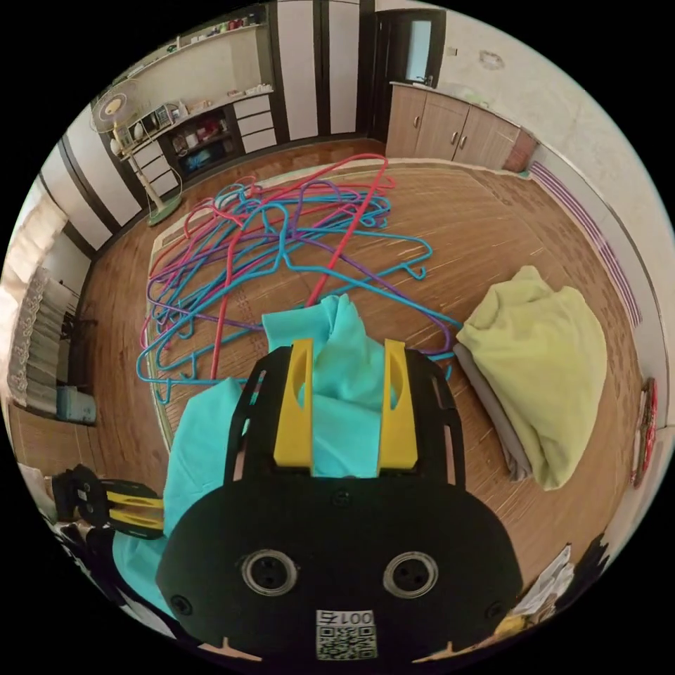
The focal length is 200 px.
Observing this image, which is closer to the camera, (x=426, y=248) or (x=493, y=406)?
(x=493, y=406)

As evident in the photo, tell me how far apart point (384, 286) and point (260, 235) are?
203mm

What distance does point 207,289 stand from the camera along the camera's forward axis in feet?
0.78

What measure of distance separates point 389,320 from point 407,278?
7.9cm

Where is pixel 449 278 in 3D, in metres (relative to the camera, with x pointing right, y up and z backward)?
(0.173, 0.102, -0.271)

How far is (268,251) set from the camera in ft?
0.86

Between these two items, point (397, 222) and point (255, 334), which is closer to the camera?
point (255, 334)

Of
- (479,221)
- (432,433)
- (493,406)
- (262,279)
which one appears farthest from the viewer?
(479,221)

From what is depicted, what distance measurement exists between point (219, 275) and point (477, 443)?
0.42 meters

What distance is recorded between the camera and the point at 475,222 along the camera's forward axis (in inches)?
13.27

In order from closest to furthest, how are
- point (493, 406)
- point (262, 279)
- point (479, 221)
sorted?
1. point (493, 406)
2. point (262, 279)
3. point (479, 221)

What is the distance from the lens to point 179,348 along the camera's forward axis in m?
0.22

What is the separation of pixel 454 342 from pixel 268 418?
24.0 centimetres

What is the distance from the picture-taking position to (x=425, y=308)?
238mm

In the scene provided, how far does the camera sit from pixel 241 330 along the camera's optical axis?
0.23 meters

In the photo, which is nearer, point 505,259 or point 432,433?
point 432,433

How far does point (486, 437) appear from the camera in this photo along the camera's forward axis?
0.19 meters

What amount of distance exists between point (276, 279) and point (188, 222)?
320mm

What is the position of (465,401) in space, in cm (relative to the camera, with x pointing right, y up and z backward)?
(15.5, -7.1, -20.9)

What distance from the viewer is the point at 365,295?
24.9 centimetres

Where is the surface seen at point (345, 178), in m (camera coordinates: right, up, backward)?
(0.015, 0.371, -0.355)

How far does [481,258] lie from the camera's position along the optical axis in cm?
29.5

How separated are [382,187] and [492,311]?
35.7 cm
